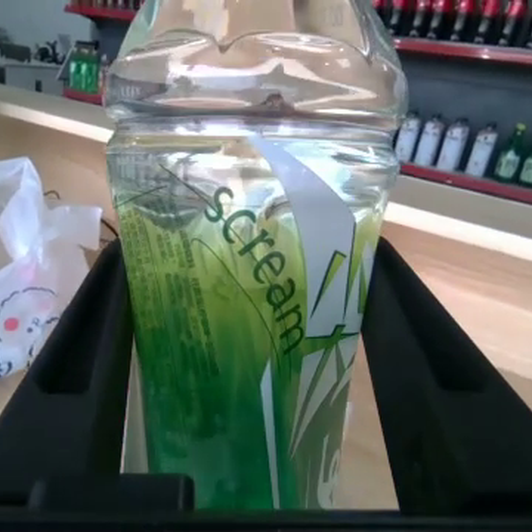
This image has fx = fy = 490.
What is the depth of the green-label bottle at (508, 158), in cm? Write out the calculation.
True span ≈ 20.1 cm
Edge pixels: (502, 179), (521, 123)
Apparent span = √((521 - 502)² + (179 - 123)²) = 59 px
Distance from the camera = focal length · true span / apparent span = 490 · 20.1 / 59 = 166.9 cm
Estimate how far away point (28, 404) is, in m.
0.074
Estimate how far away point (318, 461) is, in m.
0.109
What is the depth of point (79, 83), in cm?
239.1
